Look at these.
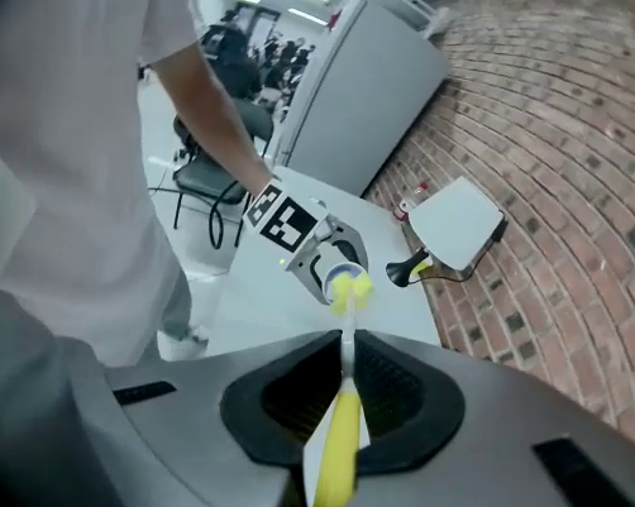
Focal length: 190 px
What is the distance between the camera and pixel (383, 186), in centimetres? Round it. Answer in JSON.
{"value_cm": 103}
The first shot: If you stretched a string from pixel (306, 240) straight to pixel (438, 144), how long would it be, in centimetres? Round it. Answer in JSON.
{"value_cm": 84}
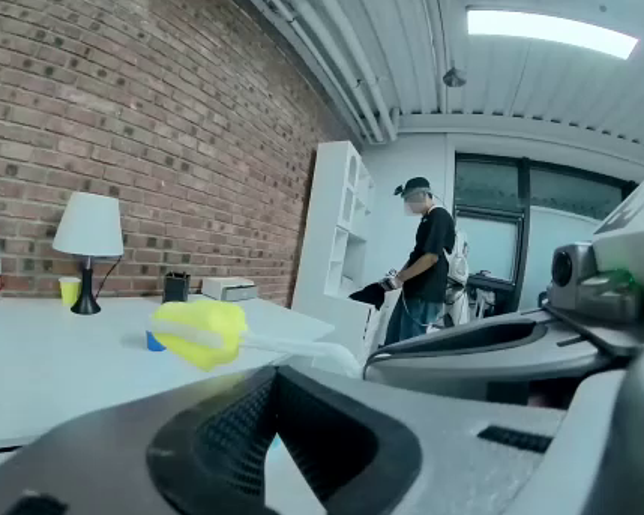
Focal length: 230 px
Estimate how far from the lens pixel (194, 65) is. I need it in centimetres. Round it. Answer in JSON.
{"value_cm": 74}
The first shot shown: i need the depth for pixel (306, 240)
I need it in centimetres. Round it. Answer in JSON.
{"value_cm": 23}
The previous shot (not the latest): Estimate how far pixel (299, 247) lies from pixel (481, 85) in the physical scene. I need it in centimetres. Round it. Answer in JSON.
{"value_cm": 98}
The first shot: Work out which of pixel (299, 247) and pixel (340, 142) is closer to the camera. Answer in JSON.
{"value": "pixel (299, 247)"}
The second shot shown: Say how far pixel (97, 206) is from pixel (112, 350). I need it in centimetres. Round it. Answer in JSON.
{"value_cm": 38}
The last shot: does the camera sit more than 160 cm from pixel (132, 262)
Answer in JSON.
{"value": false}
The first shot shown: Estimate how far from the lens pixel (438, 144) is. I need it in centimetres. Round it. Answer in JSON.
{"value_cm": 66}
